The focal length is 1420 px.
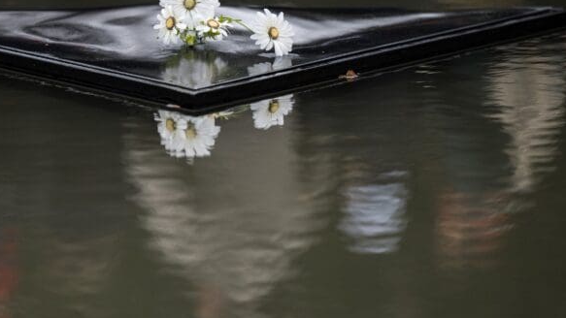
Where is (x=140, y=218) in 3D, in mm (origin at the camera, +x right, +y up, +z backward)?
(-267, -112, -2642)

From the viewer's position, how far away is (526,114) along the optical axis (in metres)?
3.48

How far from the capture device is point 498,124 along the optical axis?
3367 mm

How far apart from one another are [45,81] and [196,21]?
449mm

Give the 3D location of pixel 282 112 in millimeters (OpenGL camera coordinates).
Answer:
(-3, 114, -3506)

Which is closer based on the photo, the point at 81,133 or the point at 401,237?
the point at 401,237

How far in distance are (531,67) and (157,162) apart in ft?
4.77

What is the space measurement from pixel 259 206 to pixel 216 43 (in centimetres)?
139

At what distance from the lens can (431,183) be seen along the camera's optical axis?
287 centimetres

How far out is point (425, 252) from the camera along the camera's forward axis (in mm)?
2466

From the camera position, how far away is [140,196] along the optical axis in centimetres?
278

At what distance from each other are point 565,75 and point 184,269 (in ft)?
6.18

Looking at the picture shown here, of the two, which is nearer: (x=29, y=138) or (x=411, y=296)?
(x=411, y=296)

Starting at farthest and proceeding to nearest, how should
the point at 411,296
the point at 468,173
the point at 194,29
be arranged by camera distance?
the point at 194,29
the point at 468,173
the point at 411,296

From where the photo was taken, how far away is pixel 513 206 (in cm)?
272

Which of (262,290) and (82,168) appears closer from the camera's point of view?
(262,290)

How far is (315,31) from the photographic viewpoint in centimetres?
422

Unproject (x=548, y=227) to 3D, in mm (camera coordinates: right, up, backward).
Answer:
(480, -124, -2599)

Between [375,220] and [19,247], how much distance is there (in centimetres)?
66

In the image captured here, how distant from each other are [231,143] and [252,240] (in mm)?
713

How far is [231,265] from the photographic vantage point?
2395 mm

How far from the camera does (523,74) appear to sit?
398 cm

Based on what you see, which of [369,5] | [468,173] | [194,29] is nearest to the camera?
[468,173]
